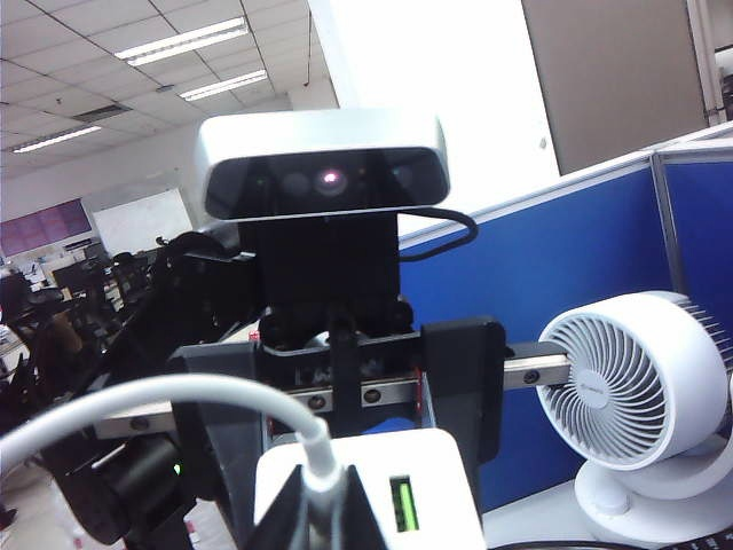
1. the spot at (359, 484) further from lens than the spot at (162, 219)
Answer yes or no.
no
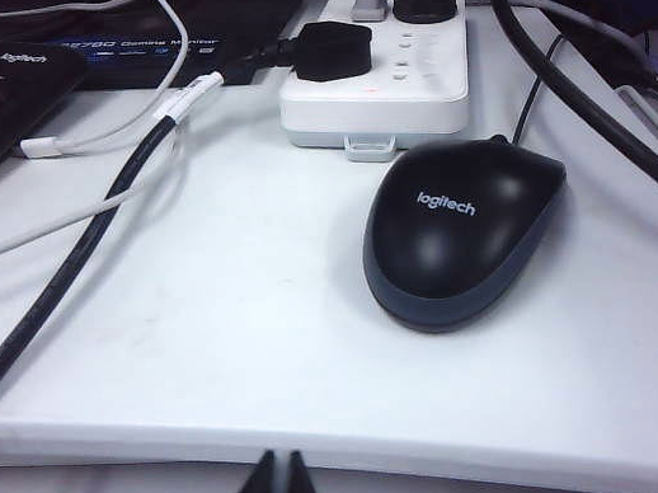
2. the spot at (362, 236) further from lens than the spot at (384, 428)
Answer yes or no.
yes
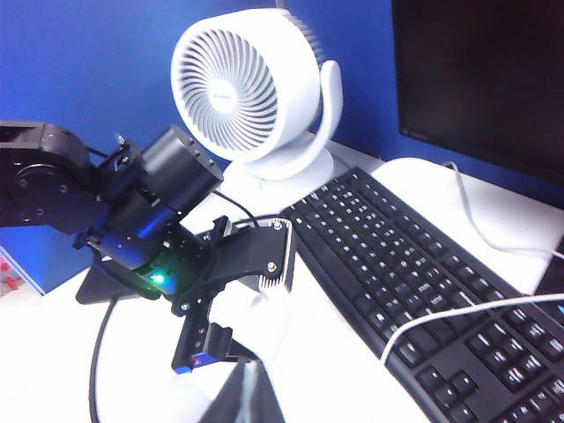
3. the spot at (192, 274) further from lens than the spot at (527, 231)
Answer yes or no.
no
